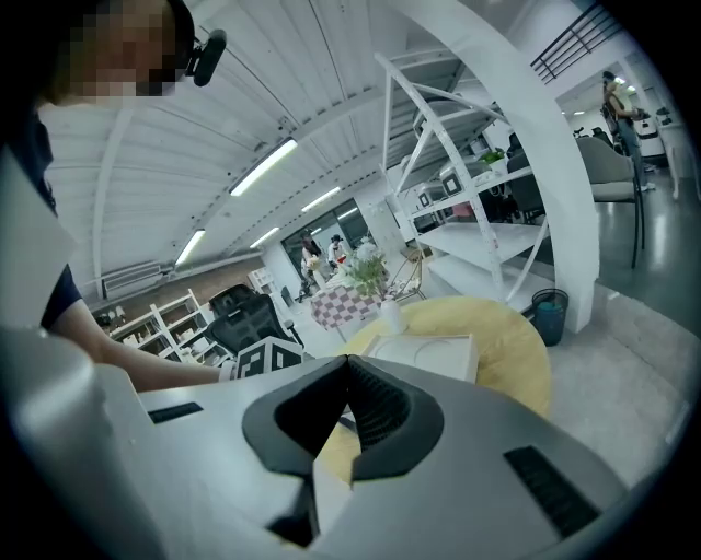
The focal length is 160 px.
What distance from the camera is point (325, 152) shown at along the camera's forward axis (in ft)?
9.34

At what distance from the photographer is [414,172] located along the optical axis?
4.931 feet

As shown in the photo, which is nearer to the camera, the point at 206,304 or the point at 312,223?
the point at 206,304

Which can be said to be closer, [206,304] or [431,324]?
[431,324]

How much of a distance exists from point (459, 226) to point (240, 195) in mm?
3744

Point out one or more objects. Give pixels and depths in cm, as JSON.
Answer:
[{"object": "white vase", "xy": [389, 316], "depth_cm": 49.9}]

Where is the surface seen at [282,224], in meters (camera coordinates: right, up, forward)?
(-2.005, 1.506, 4.552)

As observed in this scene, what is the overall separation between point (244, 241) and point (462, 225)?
17.591 feet

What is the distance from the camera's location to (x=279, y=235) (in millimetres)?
4626

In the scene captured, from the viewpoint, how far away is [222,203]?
2.35 meters

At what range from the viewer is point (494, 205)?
1487mm

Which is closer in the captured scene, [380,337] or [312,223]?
[380,337]

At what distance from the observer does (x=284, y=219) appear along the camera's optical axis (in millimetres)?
4545

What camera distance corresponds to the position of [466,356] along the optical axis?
0.23 meters

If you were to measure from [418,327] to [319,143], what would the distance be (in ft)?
10.85

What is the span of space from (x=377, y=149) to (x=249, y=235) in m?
4.29

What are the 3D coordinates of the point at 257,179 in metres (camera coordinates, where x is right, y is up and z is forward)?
(-1.708, 1.780, 2.583)

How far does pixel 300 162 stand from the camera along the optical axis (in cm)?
277.7
